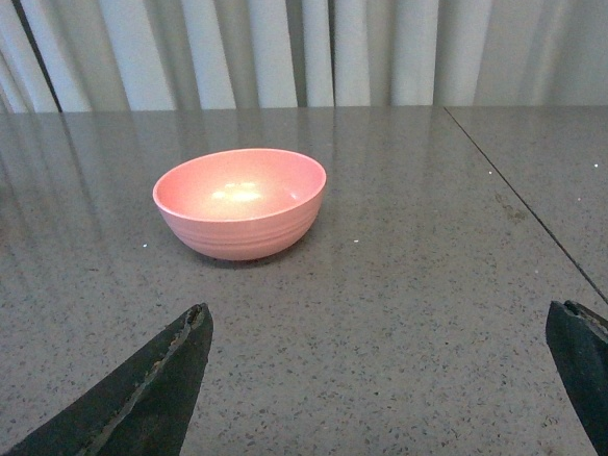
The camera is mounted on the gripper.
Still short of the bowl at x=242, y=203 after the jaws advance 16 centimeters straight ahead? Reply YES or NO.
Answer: YES
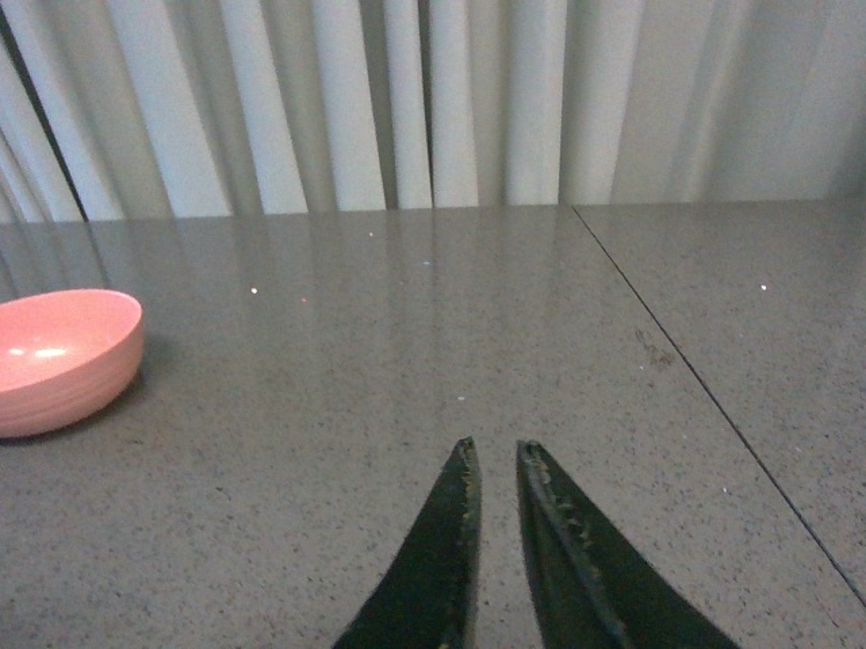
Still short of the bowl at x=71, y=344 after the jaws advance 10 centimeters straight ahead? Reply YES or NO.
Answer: YES
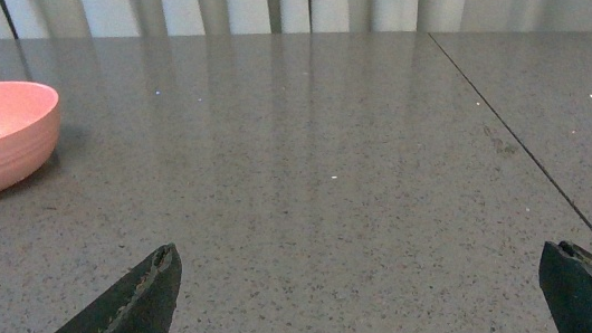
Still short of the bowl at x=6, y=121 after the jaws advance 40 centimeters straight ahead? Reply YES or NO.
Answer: NO
